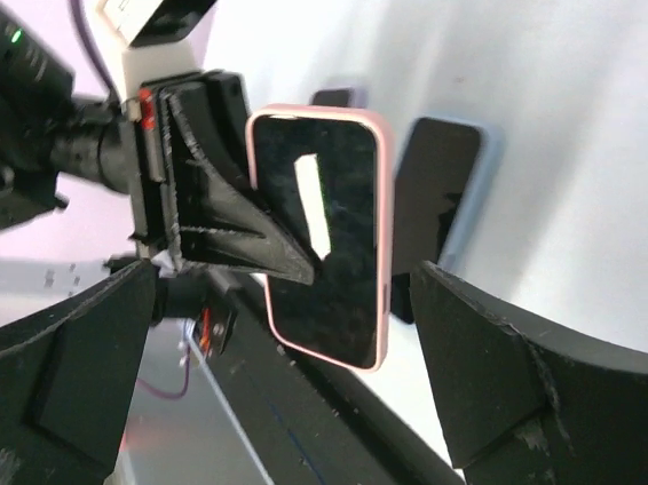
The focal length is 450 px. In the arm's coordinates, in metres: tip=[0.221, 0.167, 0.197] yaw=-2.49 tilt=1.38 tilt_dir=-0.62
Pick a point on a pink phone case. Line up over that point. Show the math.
Pink phone case: pixel (374, 122)
Where the gripper would land: (565, 305)
Error right in the picture ≈ 0.001 m
Error up in the picture ≈ 0.069 m
Picture right, in the arm's axes = (cos(yaw), sin(yaw)) = (cos(-2.49), sin(-2.49)) = (-0.795, -0.606)
Picture up, in the arm's axes = (-sin(yaw), cos(yaw)) = (0.606, -0.795)
Move = error right * picture right + error up * picture up = 0.001 * (-0.795, -0.606) + 0.069 * (0.606, -0.795) = (0.041, -0.055) m
New position = tip + move = (0.221, 0.167) + (0.041, -0.055) = (0.262, 0.112) m
Length of the move = sqrt(0.041^2 + (-0.055)^2) = 0.069 m
Lined up to begin with (within 0.02 m)? 0.069 >= 0.02, so no
